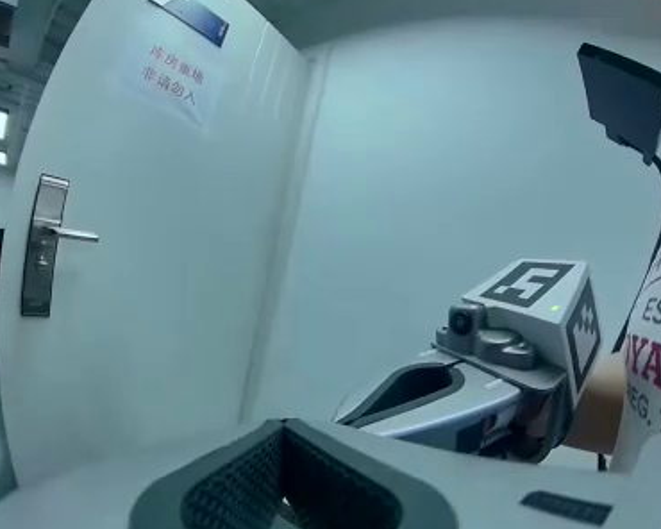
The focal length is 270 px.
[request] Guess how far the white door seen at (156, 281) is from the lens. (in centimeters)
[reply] 69.1 centimeters.
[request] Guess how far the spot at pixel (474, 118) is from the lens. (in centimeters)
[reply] 86.8 centimeters.
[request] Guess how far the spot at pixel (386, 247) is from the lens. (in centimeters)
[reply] 94.2 centimeters.
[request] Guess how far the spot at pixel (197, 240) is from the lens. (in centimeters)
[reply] 80.0 centimeters.
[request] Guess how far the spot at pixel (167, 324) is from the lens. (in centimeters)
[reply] 73.1 centimeters.
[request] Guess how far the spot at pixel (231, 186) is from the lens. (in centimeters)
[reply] 88.9 centimeters.
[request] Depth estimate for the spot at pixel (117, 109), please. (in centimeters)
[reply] 52.7 centimeters.
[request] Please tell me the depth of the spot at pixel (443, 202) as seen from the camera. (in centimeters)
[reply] 88.6 centimeters.
